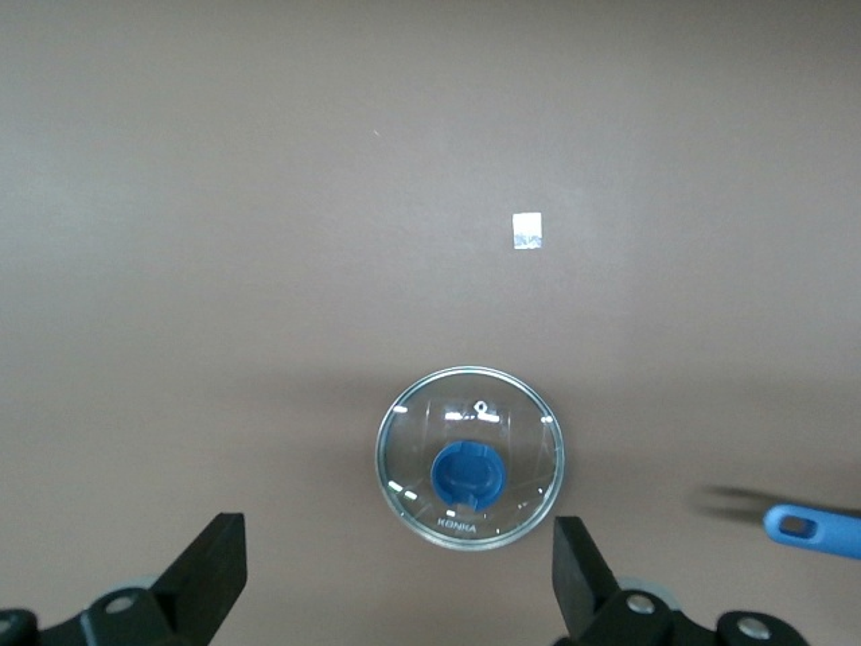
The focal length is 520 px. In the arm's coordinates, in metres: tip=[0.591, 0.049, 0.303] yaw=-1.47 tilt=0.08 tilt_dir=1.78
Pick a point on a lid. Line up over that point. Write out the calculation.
Lid: at (419, 471)
Going straight down, the gripper lands at: (451, 364)
Offset right in the picture ≈ -0.031 m
Offset up in the picture ≈ -0.099 m
Picture right, in the arm's axes = (cos(yaw), sin(yaw)) = (cos(-1.47), sin(-1.47)) = (0.101, -0.995)
Picture up, in the arm's axes = (-sin(yaw), cos(yaw)) = (0.995, 0.101)
Move = offset right × picture right + offset up × picture up = -0.031 × (0.101, -0.995) + (-0.099) × (0.995, 0.101) = (-0.102, 0.021) m
Goal = tip + move = (0.591, 0.049) + (-0.102, 0.021) = (0.489, 0.070) m
Length of the move = √((-0.102)² + 0.021²) = 0.104 m
Already lined up (within 0.02 m)? 0.104 ≥ 0.02, so no
